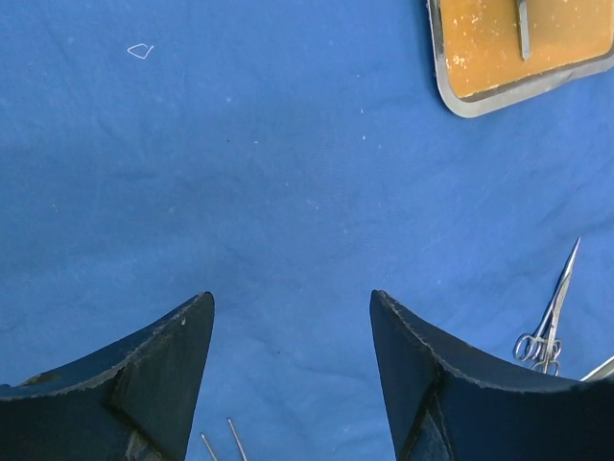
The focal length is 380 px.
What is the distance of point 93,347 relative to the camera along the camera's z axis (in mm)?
218

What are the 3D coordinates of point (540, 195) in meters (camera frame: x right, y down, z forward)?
(0.230, -0.039, 0.374)

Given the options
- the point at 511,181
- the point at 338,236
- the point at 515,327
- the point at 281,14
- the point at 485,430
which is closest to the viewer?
the point at 485,430

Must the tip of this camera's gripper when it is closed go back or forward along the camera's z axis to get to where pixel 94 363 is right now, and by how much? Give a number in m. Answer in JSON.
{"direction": "back", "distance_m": 0.067}

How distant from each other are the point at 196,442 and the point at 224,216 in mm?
162

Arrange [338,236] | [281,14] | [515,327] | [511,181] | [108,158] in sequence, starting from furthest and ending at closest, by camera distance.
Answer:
[515,327], [511,181], [338,236], [281,14], [108,158]

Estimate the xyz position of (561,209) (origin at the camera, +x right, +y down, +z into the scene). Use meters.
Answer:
(0.265, -0.025, 0.394)

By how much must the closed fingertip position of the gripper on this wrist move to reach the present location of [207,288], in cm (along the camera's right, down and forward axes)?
(-6.0, 1.1, 9.4)

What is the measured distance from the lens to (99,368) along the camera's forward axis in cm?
7.7

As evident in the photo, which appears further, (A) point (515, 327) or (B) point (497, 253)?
(A) point (515, 327)

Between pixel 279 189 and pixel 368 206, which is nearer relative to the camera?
pixel 279 189

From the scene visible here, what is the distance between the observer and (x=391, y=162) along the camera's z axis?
11.32 inches

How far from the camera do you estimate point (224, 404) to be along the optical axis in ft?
0.869

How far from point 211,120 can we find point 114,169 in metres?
0.061

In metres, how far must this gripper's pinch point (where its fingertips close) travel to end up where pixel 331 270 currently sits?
0.135

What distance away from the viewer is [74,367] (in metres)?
0.079

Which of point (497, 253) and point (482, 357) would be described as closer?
point (482, 357)

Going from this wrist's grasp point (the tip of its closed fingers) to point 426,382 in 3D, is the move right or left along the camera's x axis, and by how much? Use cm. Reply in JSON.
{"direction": "right", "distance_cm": 3.3}

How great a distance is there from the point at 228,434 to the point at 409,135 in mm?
262

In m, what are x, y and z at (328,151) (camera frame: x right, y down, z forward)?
(0.011, -0.058, 0.262)

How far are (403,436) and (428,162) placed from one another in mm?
241

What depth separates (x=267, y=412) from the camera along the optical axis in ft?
0.926

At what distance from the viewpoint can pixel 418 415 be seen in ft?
0.288

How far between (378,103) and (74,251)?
0.219 metres

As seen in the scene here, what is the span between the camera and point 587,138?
391mm

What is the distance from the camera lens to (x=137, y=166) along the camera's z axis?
20.9 cm

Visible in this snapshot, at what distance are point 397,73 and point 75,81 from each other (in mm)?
207
